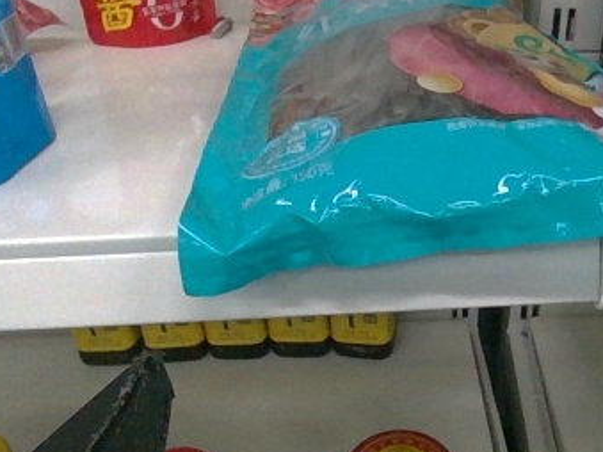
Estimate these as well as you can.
Operator: What distance separates the spot at x=520, y=431 from the camera (inches)? Leave out the unit.
Robot: 23.2
Operator: Quick one: depth of the spot at x=358, y=32 (inches)? Leave out the unit.
Robot: 15.5
Operator: Let me check the distance from the spot at x=385, y=93 to the spot at x=520, y=431. Give it in inches. Leave out the unit.
Robot: 15.6
Operator: What's the depth of the spot at x=385, y=93 in this frame (inches)? Leave out the unit.
Robot: 12.0
Operator: From where the camera is, is the spot at x=507, y=61 the more distant one compared to the spot at x=89, y=136? Reply YES or NO.
Robot: NO
Operator: What is the Euclidean distance between the spot at x=89, y=136 and the spot at x=358, y=32 (inches)? Leave out the unit.
Robot: 6.1
